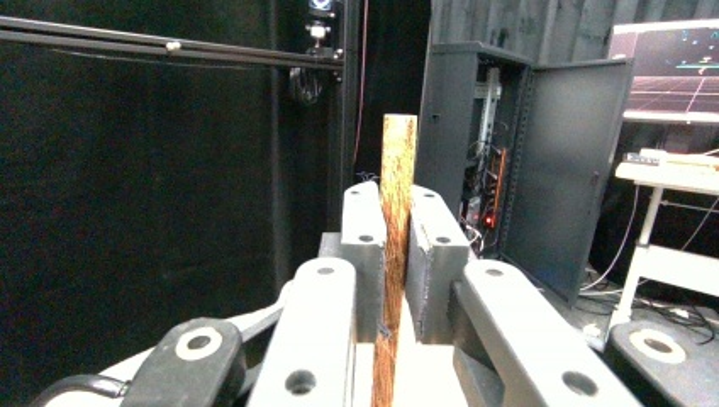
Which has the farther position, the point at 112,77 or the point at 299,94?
the point at 299,94

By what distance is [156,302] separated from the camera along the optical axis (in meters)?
1.131

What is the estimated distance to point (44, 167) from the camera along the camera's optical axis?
859 millimetres

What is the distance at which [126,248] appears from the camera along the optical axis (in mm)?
1029

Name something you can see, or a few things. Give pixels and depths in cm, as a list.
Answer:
- wooden chopstick (399, 153): 9.3 cm

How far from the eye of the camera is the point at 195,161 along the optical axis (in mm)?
1115

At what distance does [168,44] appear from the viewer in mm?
892

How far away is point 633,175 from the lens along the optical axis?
1178 mm

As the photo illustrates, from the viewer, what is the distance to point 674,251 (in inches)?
57.68

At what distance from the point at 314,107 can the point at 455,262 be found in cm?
137.7

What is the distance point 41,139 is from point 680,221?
221.8 centimetres

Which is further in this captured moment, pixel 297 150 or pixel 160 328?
pixel 297 150

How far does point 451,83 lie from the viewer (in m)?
1.432

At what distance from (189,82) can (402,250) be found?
3.693ft

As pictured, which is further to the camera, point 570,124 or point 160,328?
point 570,124

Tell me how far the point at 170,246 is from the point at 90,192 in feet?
0.881

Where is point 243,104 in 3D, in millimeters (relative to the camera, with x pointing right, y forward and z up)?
(-369, 1180, 319)

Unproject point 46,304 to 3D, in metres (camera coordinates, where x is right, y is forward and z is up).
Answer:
(-0.792, 0.929, -0.256)
